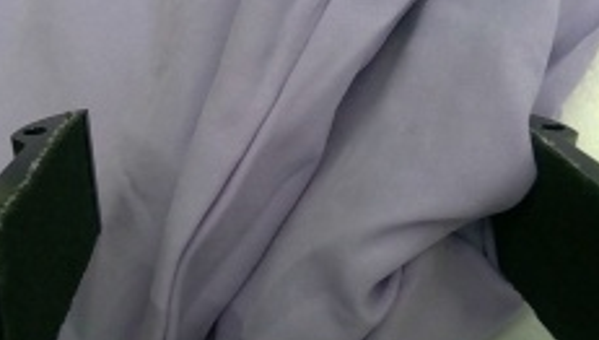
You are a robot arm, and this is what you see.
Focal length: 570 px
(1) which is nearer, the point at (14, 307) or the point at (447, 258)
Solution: the point at (14, 307)
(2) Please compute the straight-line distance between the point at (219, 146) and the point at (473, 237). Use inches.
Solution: approximately 1.7in
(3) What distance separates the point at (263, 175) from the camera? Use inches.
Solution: approximately 3.5in
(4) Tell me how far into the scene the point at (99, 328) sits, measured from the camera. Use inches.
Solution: approximately 3.8in
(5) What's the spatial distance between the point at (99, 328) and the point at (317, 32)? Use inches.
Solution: approximately 2.5in
